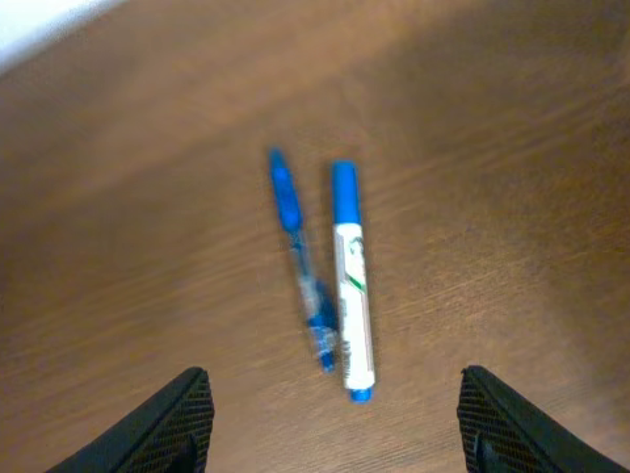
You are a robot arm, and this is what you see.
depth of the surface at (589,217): 22.3cm
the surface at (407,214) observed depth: 25.4cm
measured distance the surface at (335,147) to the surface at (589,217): 15.3cm
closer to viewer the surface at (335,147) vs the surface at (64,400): the surface at (335,147)
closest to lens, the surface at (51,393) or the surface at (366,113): the surface at (366,113)
